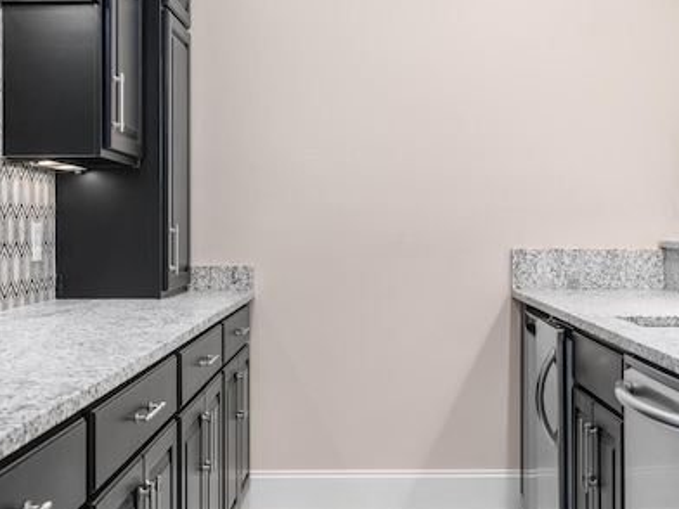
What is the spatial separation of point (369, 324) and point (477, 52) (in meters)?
1.14

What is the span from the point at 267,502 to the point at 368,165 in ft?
4.47

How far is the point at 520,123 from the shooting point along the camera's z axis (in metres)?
3.25

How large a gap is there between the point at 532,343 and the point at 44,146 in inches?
65.9

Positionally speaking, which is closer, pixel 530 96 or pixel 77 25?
pixel 77 25

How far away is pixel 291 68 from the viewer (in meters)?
3.27

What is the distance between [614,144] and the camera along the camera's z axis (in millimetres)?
3238

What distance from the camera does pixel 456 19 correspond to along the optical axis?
325 centimetres

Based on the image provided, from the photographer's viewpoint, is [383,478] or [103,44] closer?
[103,44]

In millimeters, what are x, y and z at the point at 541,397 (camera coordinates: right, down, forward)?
(640, 453, 2641)

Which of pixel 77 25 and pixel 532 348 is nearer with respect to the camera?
pixel 77 25

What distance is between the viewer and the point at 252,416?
3.31 meters

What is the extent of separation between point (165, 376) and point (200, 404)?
414 millimetres

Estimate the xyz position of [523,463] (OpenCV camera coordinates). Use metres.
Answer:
(0.68, 0.77, 3.08)

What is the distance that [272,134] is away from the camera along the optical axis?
10.8 feet

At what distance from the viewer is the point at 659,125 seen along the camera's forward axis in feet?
10.6

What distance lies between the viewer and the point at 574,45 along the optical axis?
10.6 feet

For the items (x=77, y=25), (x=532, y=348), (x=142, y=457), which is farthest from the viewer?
(x=532, y=348)

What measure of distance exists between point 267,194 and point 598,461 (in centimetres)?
169

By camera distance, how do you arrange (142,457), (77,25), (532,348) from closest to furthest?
(142,457)
(77,25)
(532,348)

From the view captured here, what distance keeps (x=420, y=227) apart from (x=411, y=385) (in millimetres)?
617

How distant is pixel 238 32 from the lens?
3276 mm

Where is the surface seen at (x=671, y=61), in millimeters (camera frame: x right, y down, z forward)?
(1297, -756, 3224)
